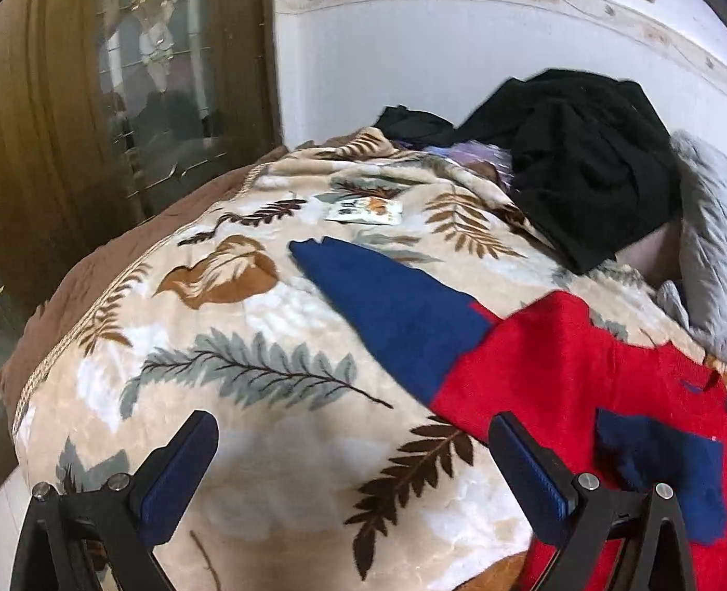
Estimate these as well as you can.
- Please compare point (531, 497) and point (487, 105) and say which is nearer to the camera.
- Looks like point (531, 497).
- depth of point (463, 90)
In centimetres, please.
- It's about 70.2cm away.
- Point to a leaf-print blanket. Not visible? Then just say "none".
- (259, 380)
